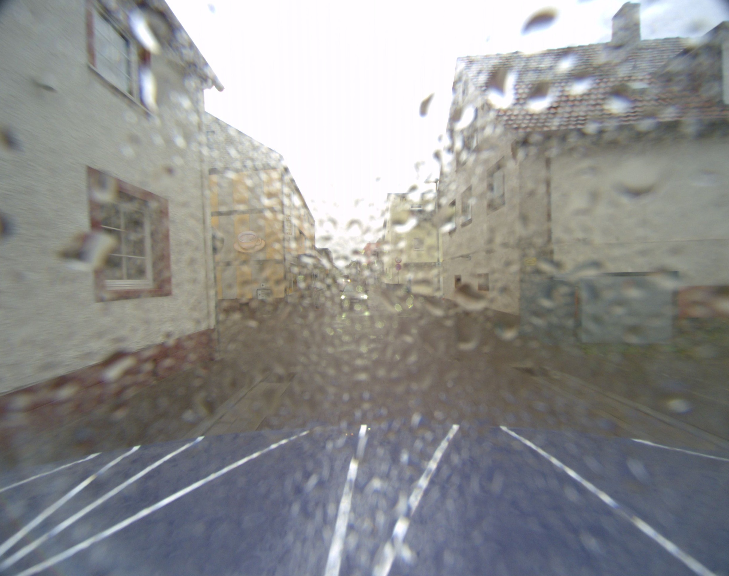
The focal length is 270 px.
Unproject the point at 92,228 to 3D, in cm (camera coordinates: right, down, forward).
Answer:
(-334, -72, 335)

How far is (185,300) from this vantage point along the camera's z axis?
501cm

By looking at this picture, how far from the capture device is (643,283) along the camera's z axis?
553 centimetres

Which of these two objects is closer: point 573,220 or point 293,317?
point 573,220

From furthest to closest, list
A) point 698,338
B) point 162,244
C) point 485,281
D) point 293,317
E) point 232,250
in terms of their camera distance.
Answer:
1. point 232,250
2. point 293,317
3. point 485,281
4. point 698,338
5. point 162,244

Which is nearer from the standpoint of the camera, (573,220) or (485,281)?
(573,220)

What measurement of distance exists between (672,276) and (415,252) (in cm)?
2253

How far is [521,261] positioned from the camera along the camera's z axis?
22.6ft

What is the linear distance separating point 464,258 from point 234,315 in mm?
14808

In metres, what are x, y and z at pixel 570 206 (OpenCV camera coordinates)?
(5.16, -2.03, 6.83)

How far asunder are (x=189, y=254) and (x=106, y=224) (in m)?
1.46

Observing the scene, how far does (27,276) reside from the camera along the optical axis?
2.65 meters

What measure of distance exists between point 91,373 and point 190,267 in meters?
2.40

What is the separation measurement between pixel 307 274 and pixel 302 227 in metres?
6.14

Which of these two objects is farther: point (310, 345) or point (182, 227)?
point (310, 345)

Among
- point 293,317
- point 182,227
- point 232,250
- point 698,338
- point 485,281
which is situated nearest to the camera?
point 182,227

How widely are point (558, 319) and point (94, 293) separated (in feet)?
25.8

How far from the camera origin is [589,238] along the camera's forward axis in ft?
22.2

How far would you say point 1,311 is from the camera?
2444 mm

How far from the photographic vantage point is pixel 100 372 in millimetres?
3338

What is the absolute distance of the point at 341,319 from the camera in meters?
12.6

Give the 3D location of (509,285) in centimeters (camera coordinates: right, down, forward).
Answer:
(399, -7, 752)

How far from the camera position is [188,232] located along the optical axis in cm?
517
